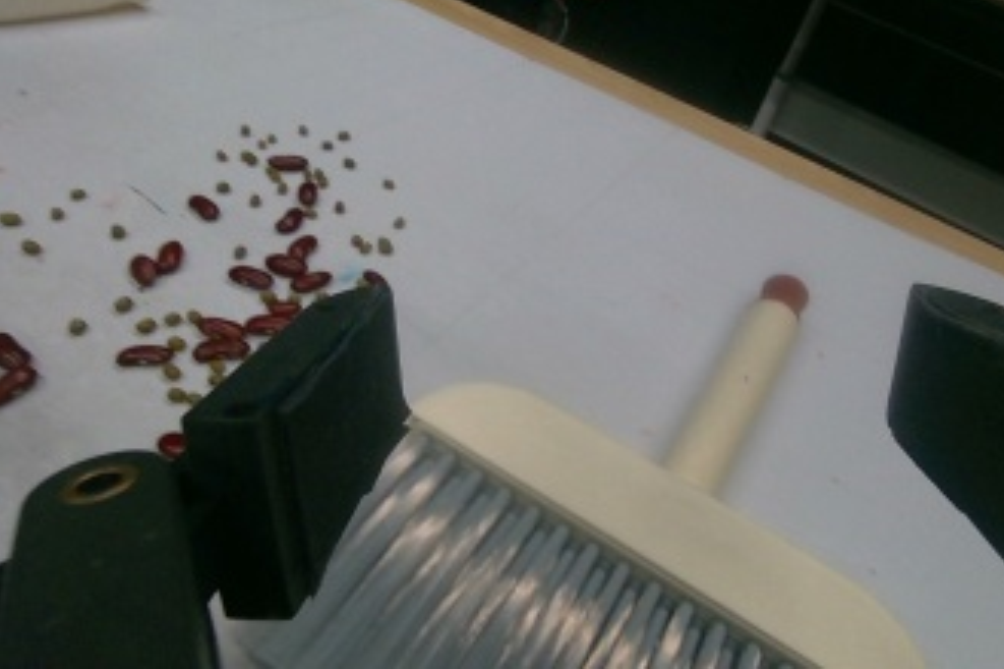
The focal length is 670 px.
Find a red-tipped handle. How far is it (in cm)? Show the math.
Position in the image: (743, 380)
Endpoints: (715, 365), (766, 392)
Apparent span = √((766 − 715)² + (392 − 365)²) = 58 px
Actual span ≈ 2.3 cm
Depth = focal length × actual span / apparent span = 670 × 2.3 / 58 = 26.6 cm
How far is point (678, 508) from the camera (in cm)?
21.7
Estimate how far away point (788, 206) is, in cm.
40.8
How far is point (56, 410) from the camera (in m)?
0.19
